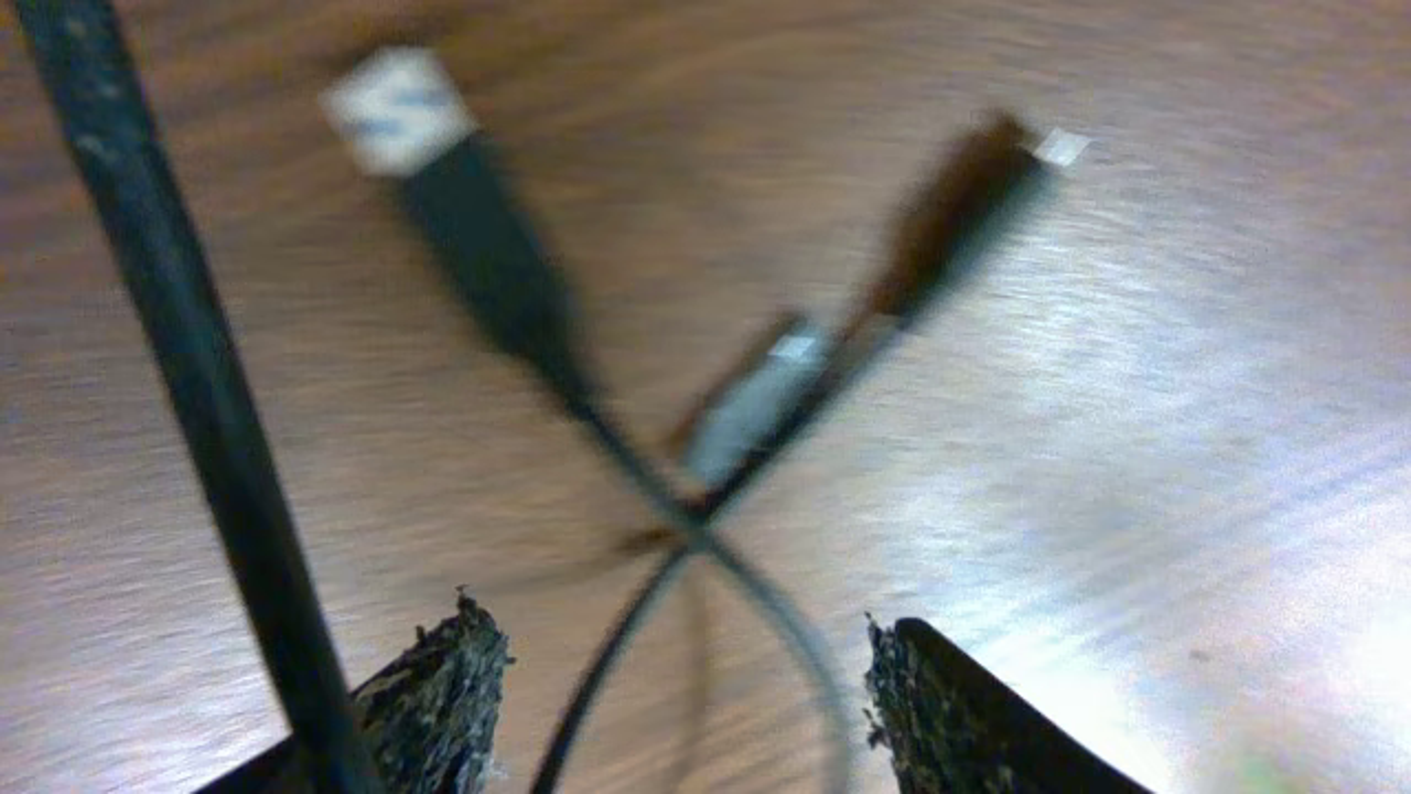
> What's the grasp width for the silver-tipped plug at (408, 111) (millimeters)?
16 mm
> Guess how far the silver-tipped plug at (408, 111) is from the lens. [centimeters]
9.6 cm
